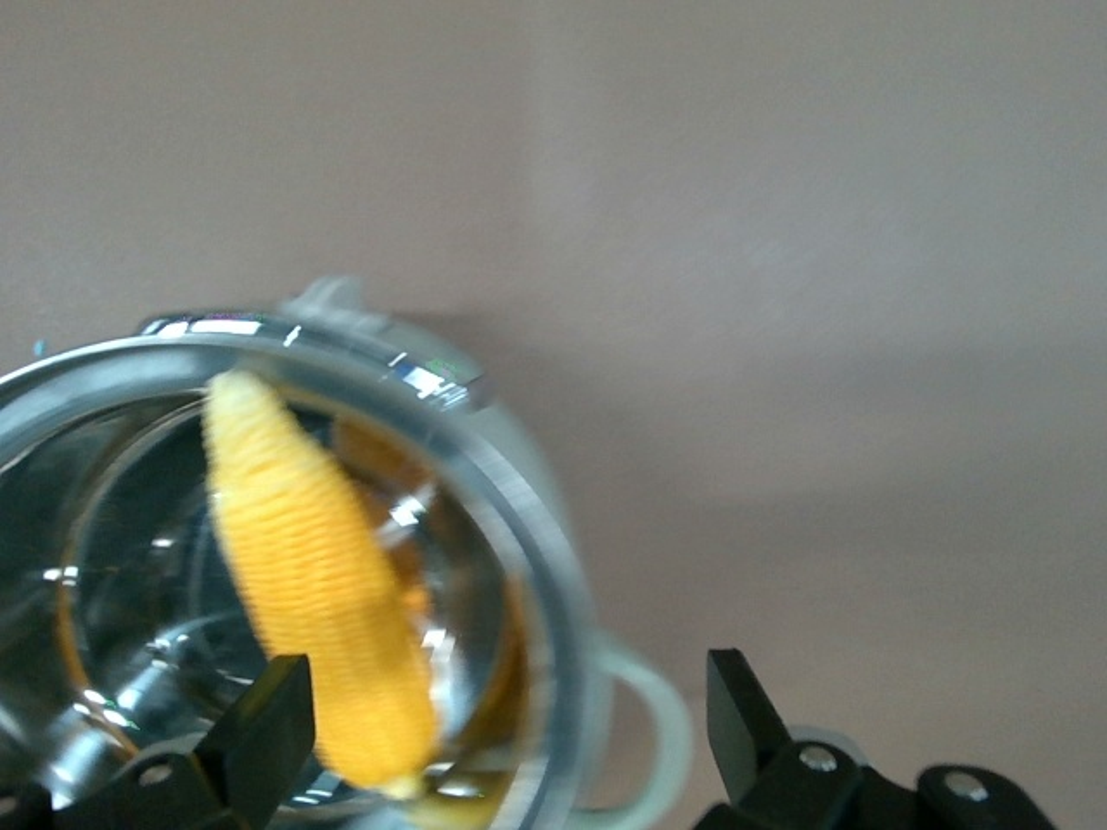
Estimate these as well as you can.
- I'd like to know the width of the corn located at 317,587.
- ~0.044 metres
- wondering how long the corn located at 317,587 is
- ~0.147 metres
